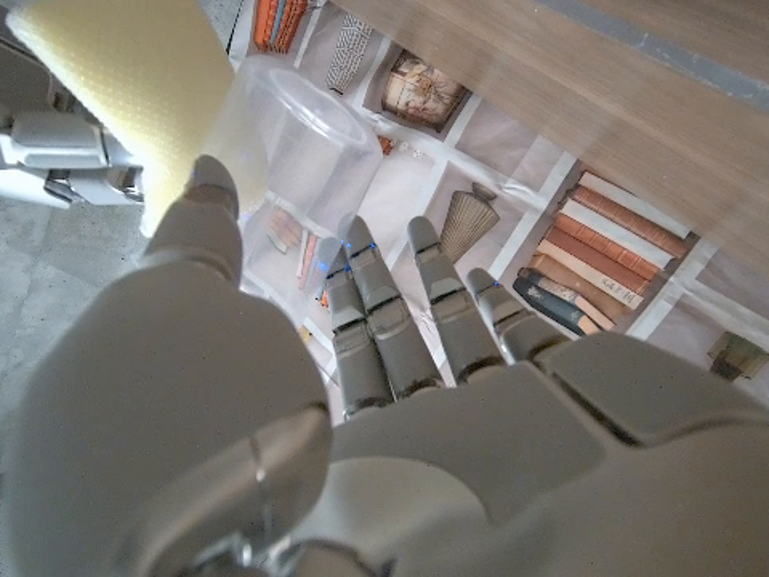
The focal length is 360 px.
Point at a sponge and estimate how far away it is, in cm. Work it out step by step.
Position in the image: (132, 50)
Edges: (95, 114), (215, 35)
Apparent span = sqrt((215 - 95)**2 + (114 - 35)**2) = 144 px
Real span ~ 6.0 cm
Distance from the camera = focal length * real span / apparent span = 360 * 6.0 / 144 = 15.0 cm
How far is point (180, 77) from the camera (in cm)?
15.0
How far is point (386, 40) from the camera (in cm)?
57.7
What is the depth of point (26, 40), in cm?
13.2
